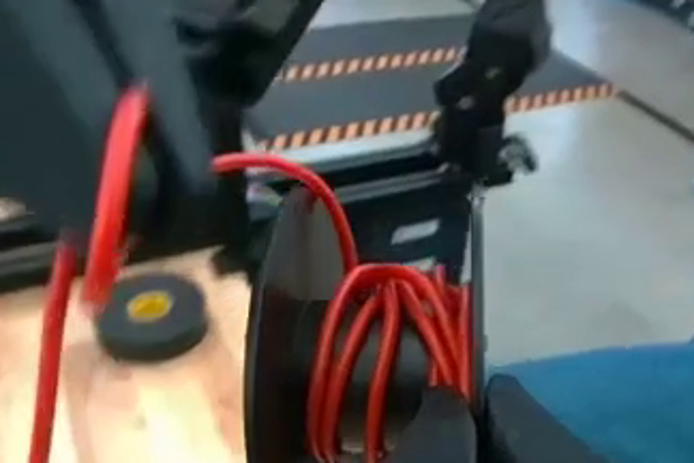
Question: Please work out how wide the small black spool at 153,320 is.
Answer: about 0.073 m

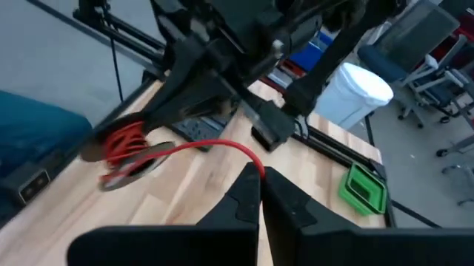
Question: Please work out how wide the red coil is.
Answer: about 0.022 m

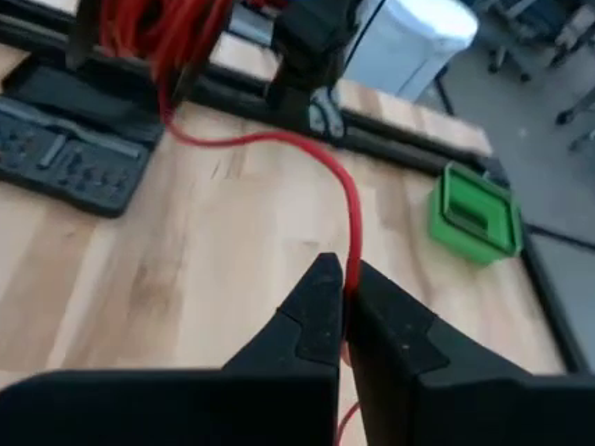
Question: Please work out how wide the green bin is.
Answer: about 0.129 m

